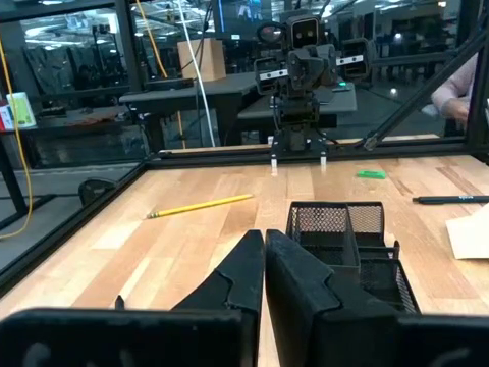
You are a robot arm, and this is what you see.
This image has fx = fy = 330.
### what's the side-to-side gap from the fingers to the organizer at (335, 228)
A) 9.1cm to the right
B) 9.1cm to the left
A

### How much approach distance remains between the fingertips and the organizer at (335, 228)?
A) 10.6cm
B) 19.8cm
B

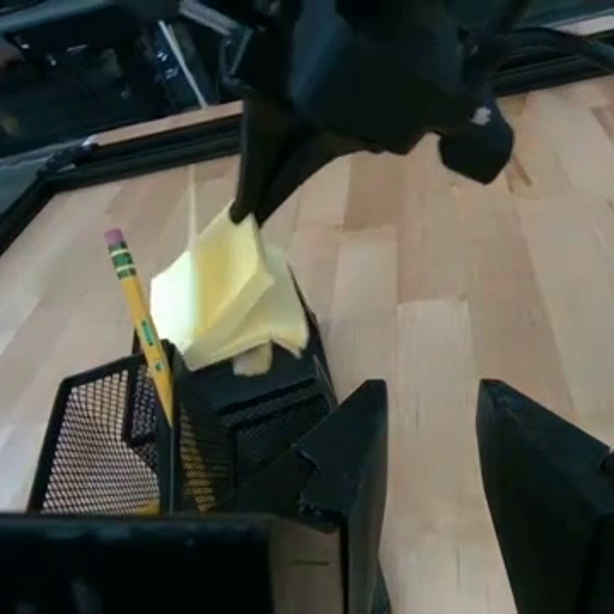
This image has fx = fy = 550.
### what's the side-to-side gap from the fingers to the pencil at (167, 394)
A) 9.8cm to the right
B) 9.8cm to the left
B

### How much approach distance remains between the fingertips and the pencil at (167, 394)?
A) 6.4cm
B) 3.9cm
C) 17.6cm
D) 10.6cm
D

